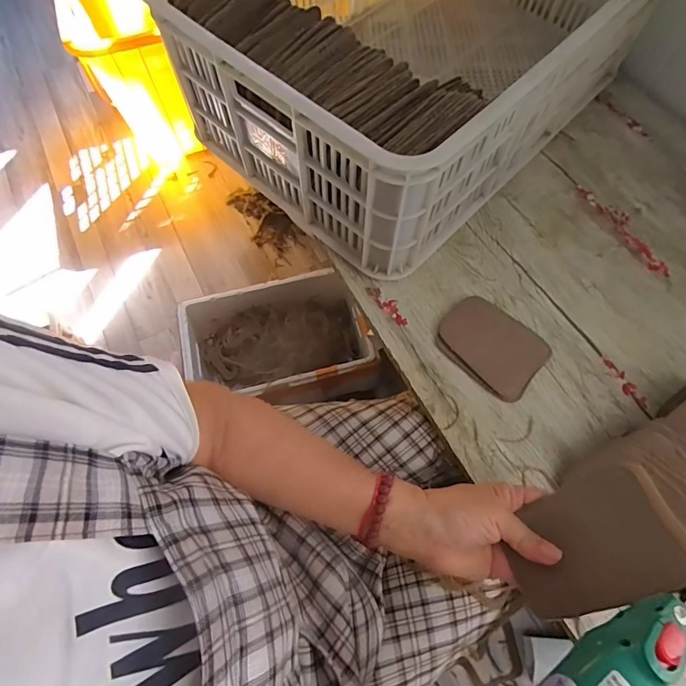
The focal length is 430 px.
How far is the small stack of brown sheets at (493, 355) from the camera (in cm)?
50.5
